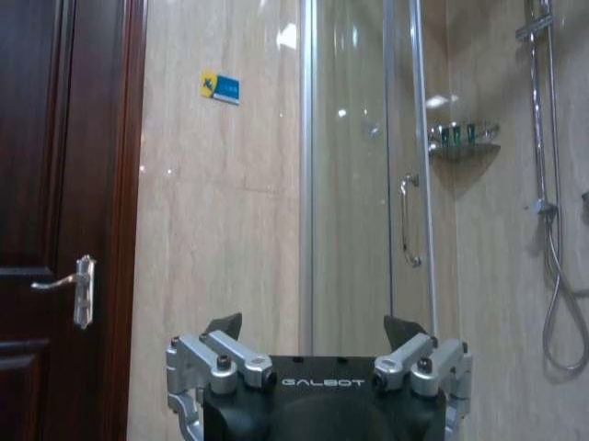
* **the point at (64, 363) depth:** 78.9 cm.
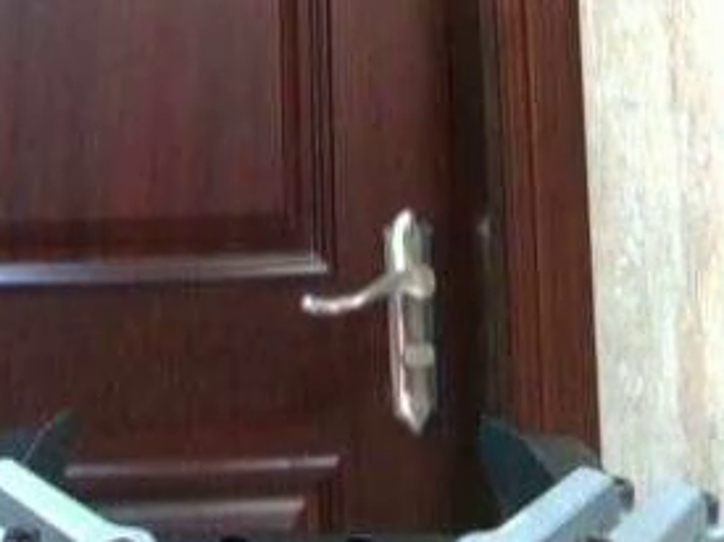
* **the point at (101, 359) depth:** 76.8 cm.
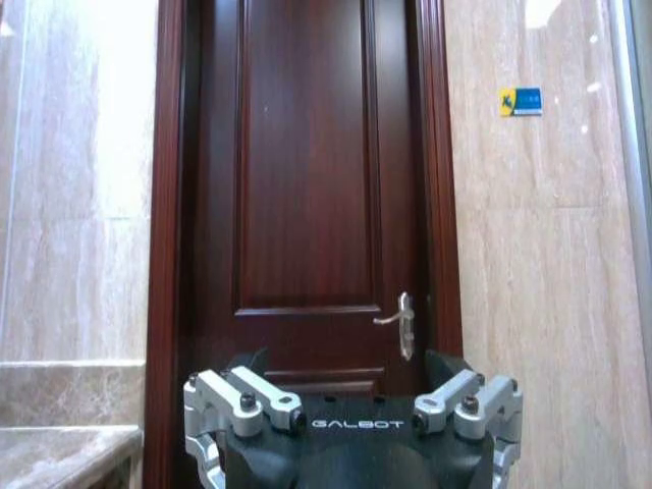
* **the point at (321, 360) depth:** 97.7 cm.
